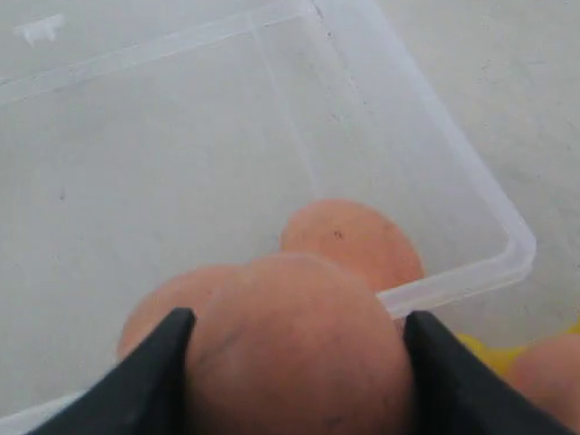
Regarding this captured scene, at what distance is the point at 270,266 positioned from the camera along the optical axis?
0.332 feet

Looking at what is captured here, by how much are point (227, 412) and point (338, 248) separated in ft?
0.326

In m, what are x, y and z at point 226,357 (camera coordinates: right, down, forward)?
(-0.010, 0.022, 0.089)

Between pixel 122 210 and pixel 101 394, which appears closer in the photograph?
pixel 101 394

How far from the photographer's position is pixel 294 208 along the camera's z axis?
25.1 centimetres

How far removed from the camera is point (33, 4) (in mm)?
306

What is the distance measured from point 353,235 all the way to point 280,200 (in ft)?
0.254

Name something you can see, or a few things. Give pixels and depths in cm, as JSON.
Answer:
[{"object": "brown egg", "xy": [298, 373], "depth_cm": 8.5}]

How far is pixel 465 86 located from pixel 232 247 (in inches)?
5.65

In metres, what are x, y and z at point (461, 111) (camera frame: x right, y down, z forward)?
(0.083, -0.051, 0.272)

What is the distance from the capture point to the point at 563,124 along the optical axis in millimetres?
257

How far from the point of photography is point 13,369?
0.225 m

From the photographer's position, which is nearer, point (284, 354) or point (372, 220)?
point (284, 354)

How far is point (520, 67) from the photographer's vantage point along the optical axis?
284 millimetres

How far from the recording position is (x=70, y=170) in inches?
11.41

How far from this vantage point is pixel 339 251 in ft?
0.591

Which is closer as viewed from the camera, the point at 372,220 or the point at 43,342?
the point at 372,220

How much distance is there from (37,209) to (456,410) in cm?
24.3
